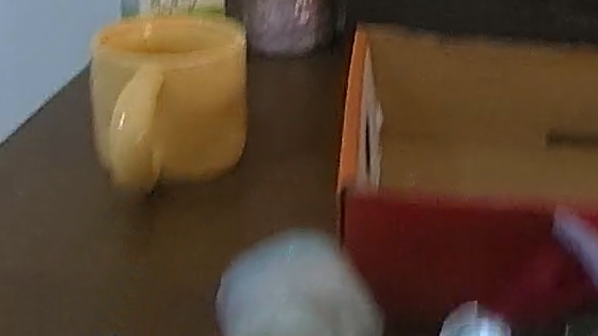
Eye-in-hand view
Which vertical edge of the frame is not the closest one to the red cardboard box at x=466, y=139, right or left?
Left.
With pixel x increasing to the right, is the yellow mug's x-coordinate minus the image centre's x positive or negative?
Negative.
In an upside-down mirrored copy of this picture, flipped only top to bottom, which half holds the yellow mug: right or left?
Left.
